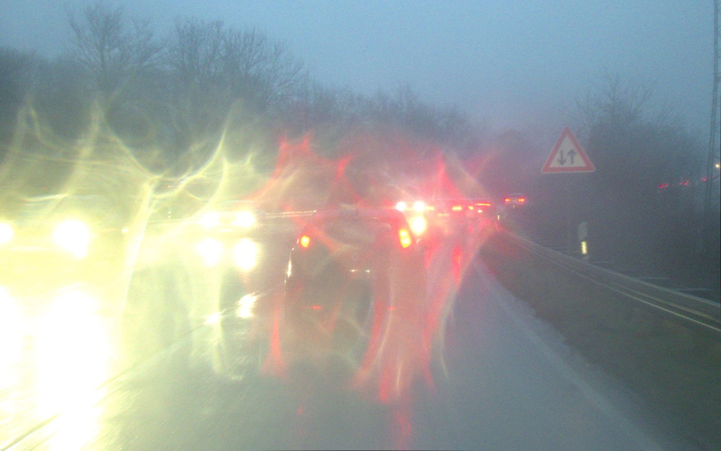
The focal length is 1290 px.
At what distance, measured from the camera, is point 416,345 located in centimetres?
1368

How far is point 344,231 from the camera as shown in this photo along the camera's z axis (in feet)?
45.4

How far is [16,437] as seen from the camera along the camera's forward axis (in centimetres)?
814

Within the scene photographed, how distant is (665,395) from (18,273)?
1804 centimetres

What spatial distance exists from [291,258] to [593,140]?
7718 millimetres

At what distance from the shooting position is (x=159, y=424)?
8.53 metres

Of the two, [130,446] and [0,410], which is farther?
[0,410]

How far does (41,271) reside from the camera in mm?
25955

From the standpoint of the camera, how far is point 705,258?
2540 cm

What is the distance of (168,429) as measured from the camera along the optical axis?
27.5 ft

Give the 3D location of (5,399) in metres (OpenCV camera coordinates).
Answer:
(-2.66, 1.34, 9.69)

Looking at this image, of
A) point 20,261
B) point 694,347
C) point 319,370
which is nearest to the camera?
point 694,347

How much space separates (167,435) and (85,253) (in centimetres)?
1842

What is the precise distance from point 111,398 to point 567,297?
1165 cm

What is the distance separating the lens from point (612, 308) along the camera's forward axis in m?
17.7

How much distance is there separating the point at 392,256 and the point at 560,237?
6.98 meters

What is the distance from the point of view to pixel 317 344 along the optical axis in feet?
45.0

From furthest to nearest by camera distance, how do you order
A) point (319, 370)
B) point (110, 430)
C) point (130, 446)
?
point (319, 370), point (110, 430), point (130, 446)

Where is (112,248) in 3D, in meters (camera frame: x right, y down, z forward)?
(-5.01, 0.56, 26.23)

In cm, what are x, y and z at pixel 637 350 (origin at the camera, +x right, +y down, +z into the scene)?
(279, 128, 1282)

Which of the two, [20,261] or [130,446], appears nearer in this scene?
[130,446]

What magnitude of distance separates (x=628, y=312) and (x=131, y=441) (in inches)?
404

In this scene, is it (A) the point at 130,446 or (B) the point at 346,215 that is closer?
(A) the point at 130,446
